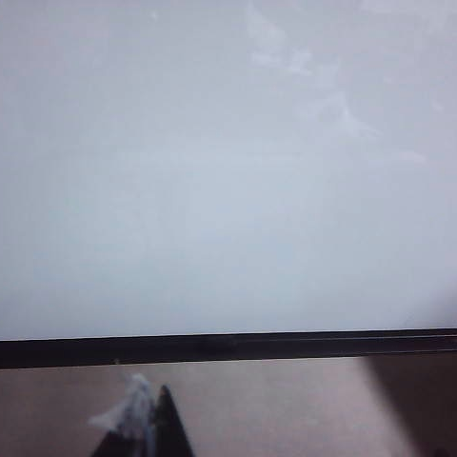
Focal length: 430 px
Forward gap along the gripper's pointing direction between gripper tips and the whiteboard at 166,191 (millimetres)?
Roughly 313 mm.

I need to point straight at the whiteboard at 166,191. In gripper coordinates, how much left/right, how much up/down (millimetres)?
Left 20 mm, then down 89 mm.

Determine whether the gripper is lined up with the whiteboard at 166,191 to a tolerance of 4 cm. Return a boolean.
False

